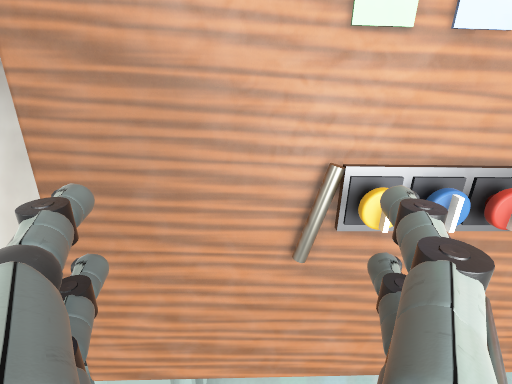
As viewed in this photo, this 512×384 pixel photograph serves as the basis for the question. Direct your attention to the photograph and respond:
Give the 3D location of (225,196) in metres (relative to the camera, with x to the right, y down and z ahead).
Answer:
(-0.040, 0.006, 0.357)

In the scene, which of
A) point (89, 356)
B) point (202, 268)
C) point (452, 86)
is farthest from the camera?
point (89, 356)

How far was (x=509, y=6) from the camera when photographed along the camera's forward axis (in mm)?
287

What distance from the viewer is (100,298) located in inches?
16.10

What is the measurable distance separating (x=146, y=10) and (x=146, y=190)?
19.9 centimetres

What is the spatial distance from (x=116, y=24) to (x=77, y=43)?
1.85 inches

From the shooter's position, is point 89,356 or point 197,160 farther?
point 89,356

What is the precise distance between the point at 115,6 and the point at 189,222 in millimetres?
252

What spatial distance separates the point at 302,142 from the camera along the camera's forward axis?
0.34m

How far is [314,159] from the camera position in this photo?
0.34 m

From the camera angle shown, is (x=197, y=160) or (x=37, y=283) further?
(x=197, y=160)

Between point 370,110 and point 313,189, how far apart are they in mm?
116

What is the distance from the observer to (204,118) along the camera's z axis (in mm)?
321

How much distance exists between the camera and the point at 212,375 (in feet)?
1.56

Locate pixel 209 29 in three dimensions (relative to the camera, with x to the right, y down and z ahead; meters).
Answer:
(-0.049, -0.171, 0.289)

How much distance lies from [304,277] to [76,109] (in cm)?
36.7

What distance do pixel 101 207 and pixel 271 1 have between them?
0.32 metres

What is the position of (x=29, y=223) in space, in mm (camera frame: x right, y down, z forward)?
(-73, 10, 89)

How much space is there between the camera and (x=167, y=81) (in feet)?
1.00

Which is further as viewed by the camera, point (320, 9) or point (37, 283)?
point (320, 9)

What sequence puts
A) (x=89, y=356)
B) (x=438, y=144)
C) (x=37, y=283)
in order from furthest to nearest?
1. (x=89, y=356)
2. (x=438, y=144)
3. (x=37, y=283)

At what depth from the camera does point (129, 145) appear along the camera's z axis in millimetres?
329

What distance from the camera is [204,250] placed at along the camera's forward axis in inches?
15.18
